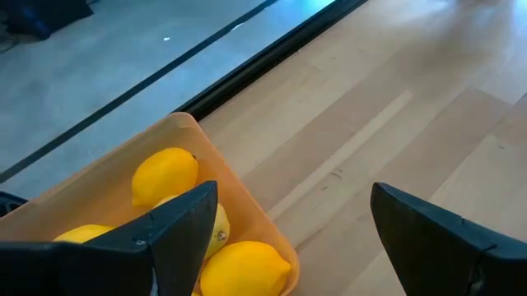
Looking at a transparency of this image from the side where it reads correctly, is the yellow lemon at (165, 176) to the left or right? left
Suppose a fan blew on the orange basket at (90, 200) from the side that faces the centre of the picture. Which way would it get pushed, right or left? left
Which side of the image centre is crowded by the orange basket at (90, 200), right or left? left
